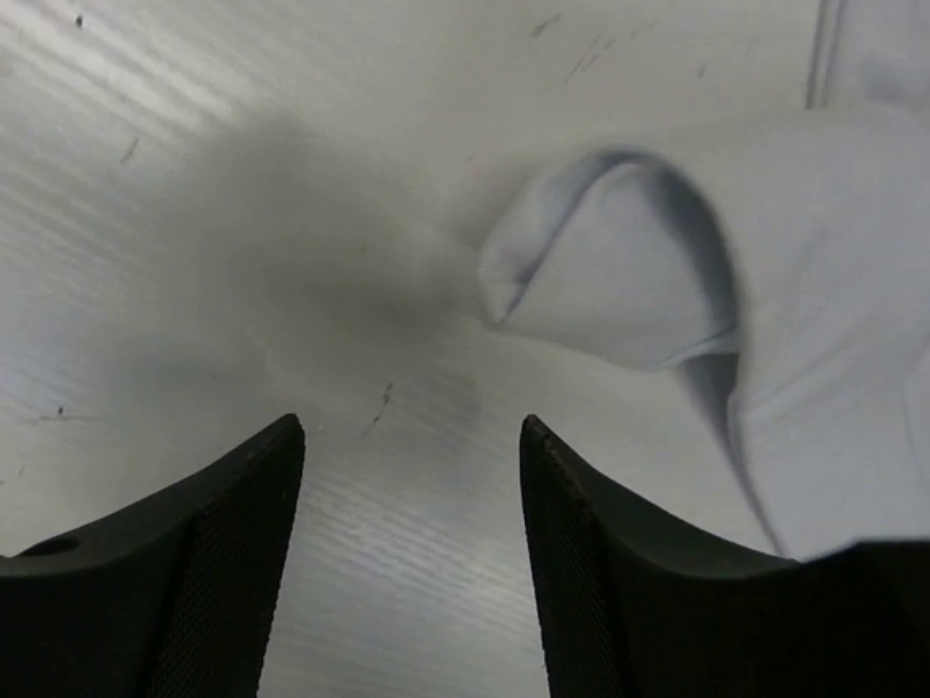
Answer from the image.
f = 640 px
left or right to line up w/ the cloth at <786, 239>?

Right

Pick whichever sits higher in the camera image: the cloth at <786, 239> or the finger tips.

The cloth at <786, 239>

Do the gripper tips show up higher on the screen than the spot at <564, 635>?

Yes

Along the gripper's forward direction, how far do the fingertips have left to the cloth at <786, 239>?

2.5 cm

